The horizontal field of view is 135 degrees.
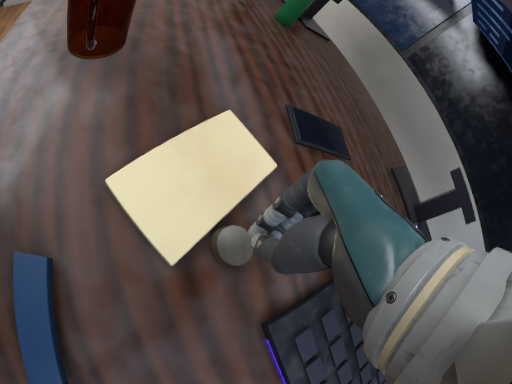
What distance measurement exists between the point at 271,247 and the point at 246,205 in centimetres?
13.2

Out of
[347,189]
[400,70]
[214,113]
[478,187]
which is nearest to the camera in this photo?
[347,189]

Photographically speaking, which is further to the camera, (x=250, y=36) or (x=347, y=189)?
(x=250, y=36)

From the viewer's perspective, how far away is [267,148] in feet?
1.079

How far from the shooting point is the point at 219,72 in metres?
0.337

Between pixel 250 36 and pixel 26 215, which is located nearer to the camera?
pixel 26 215

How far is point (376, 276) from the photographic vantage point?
0.206ft

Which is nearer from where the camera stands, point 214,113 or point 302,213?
point 302,213

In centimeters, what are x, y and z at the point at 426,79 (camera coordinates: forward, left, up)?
(49.5, -56.4, 37.2)

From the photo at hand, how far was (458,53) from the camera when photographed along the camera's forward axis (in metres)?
0.371

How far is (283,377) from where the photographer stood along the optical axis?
0.200 metres

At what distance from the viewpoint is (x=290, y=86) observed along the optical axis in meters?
0.443

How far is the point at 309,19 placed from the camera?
2.757 feet

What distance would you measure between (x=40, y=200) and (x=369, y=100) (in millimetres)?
1025

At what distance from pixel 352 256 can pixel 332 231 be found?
0.066 ft

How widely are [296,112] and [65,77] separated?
1.293 feet

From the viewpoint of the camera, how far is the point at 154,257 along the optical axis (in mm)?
192

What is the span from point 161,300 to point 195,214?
9.6 centimetres

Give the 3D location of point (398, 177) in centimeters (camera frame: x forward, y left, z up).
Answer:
(60.0, -46.1, 4.7)

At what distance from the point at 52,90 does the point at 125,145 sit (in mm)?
145

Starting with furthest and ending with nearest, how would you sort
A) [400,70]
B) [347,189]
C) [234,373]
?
1. [400,70]
2. [234,373]
3. [347,189]

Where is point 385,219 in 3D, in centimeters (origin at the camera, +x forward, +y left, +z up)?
(7.5, -5.1, -1.1)

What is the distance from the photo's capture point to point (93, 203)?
17.4 cm
